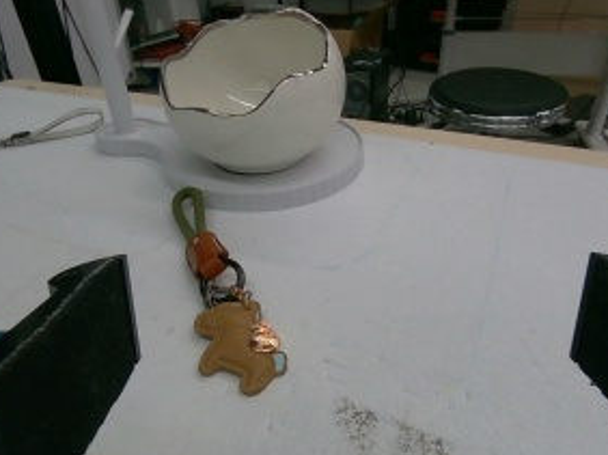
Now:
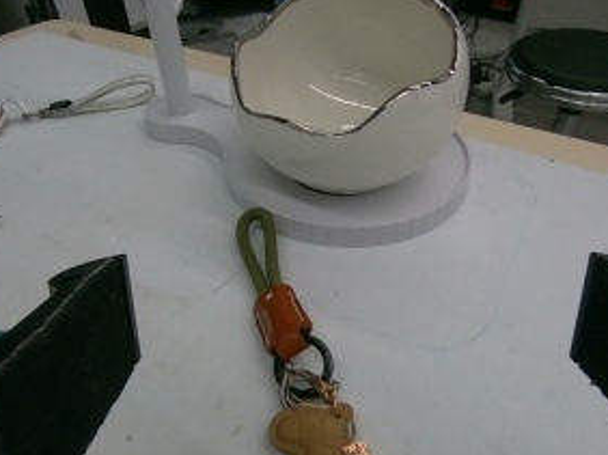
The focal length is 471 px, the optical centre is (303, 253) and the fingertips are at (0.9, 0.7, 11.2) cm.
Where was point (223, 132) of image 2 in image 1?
[161, 140]
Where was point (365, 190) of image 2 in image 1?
[276, 168]
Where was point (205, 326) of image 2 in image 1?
[146, 270]
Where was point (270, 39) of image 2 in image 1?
[192, 59]
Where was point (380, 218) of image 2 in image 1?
[287, 185]
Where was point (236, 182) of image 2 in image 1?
[171, 173]
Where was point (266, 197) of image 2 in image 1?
[196, 180]
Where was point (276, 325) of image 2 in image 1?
[201, 256]
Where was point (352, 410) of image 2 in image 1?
[259, 306]
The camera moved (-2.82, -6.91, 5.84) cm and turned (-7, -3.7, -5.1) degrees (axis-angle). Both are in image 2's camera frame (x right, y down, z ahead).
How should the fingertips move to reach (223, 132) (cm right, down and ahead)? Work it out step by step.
Same point in image 1: (161, 140)
Lens distortion: small
Without the rotation = (161, 140) rotated by (7, 3.7, 5.1) degrees = (202, 68)
Parallax in y = 68 - 132 = -64 px
Pixels from centre = 68 - 253 = -185 px
Depth = (focal length · move down - pixels from centre · move ahead) / parallax = (471 · (-6.91) - (-185) · 5.84) / (-64) = (-3254.61 - (-1080.4)) / (-64) = -2174.21 / (-64) = 34.0 cm
Right of the camera = (x - centre x) · depth / focal length = (223 - 303) · 34.0 / 471 = -5.8 cm
Down from the camera = (y - centre y) · depth / focal length = (132 - 253) · 34.0 / 471 = -8.7 cm
From the fingertips = (right, down, depth) - fingertips = (-5.8, -8.7, 34.0) - (0.9, 0.7, 11.2) = (-6.7, -9.4, 22.8) cm
Would closing now pinch that exact spot? no
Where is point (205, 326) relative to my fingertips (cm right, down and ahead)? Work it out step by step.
Same point in image 1: (146, 270)
Lens distortion: small
Without the rotation = (146, 270) rotated by (7, 3.7, 5.1) degrees = (180, 200)
Parallax in y = 200 - 326 = -126 px
Pixels from centre = 200 - 253 = -53 px
Depth = (focal length · move down - pixels from centre · move ahead) / parallax = (471 · (-6.91) - (-53) · 5.84) / (-126) = (-3254.61 - (-309.52)) / (-126) = -2945.09 / (-126) = 23.4 cm
Right of the camera = (x - centre x) · depth / focal length = (205 - 303) · 23.4 / 471 = -4.9 cm
Down from the camera = (y - centre y) · depth / focal length = (326 - 253) · 23.4 / 471 = 3.6 cm
From the fingertips = (right, down, depth) - fingertips = (-4.9, 3.6, 23.4) - (0.9, 0.7, 11.2) = (-5.8, 2.9, 12.2) cm
Would closing now pinch that exact spot? no
